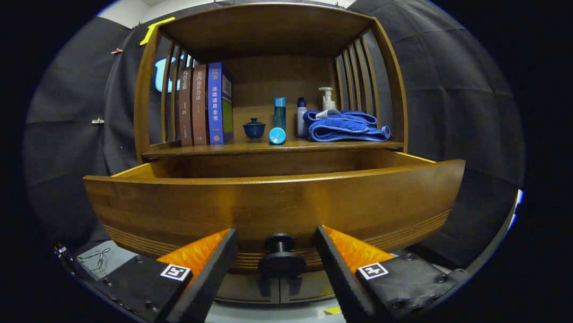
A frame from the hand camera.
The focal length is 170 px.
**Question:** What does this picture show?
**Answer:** A gripper in front of a wooden shelf unit with an open drawer, with books, bottles, a lidded cup and blue cloth on the shelf above.

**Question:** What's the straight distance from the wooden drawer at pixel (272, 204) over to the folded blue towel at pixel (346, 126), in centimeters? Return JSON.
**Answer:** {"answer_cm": 27.8}

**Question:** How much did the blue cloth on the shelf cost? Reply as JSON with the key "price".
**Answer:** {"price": "can't tell from the photo"}

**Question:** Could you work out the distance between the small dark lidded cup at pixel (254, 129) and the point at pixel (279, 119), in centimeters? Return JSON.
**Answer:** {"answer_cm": 8.6}

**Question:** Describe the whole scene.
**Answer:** A wide-angle view shows a wooden shelf unit with a drawer pulled open at the front, and two gripper fingers with orange parts and square markers reaching in from below. On the shelf are several upright books, a small dark lidded cup, some bottles and a bundle of blue cloth. Dark fabric hangs around the unit.

